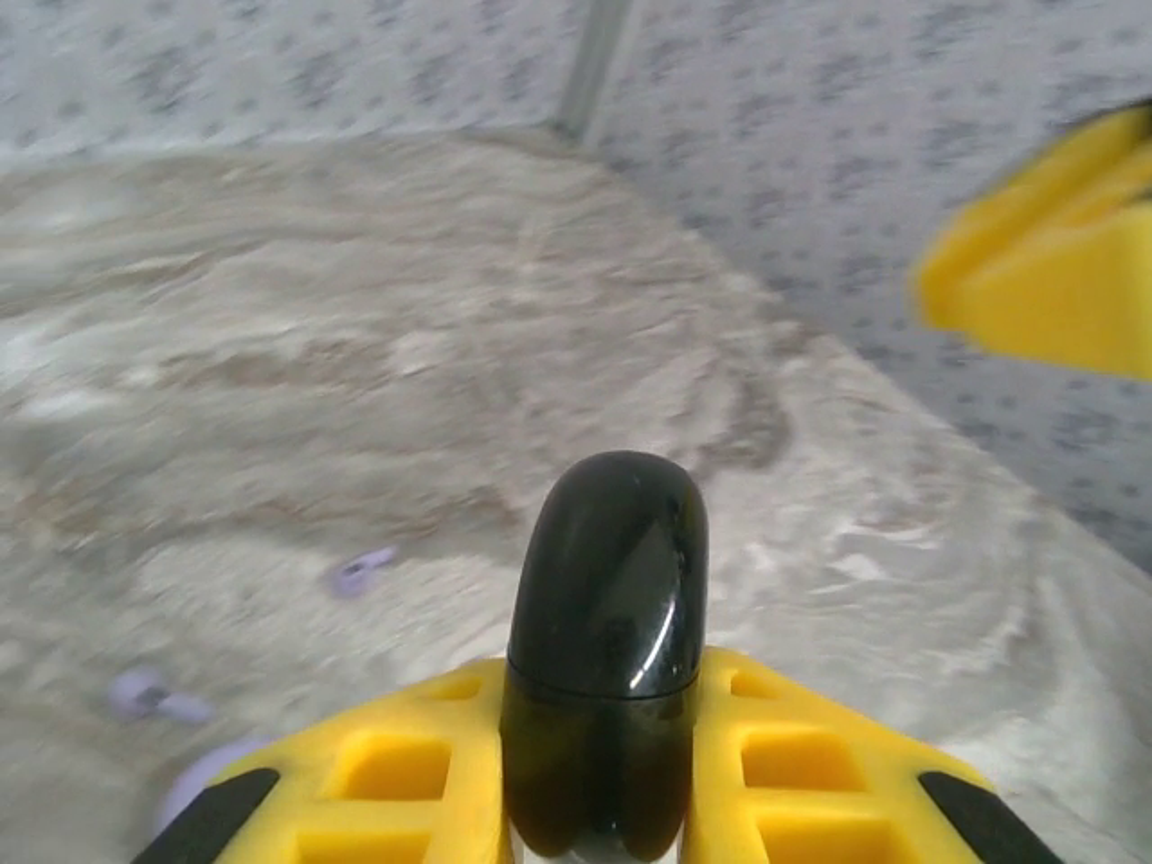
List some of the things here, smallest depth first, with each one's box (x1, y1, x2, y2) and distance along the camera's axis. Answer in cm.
- small purple plastic part: [155, 736, 274, 835], 22.5 cm
- purple round object: [106, 666, 171, 720], 24.7 cm
- small purple plastic part: [106, 666, 214, 725], 24.8 cm
- small purple plastic part: [328, 547, 396, 599], 30.6 cm
- purple round object: [331, 562, 373, 598], 30.7 cm

